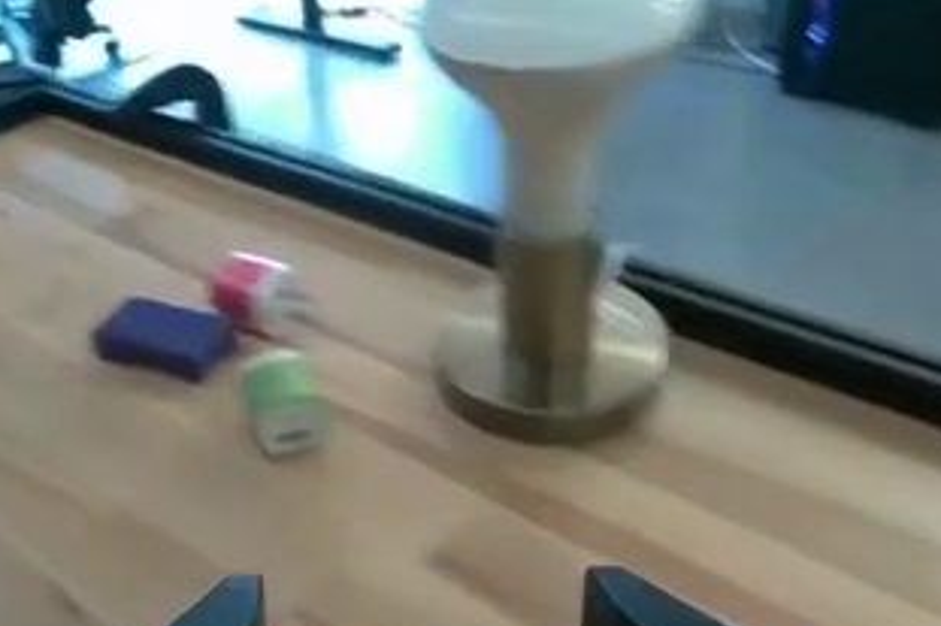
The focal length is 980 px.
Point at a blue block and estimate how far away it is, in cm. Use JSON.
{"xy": [158, 337], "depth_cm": 46.4}
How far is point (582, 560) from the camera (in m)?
0.355
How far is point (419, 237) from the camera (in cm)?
54.3
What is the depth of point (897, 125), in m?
2.523
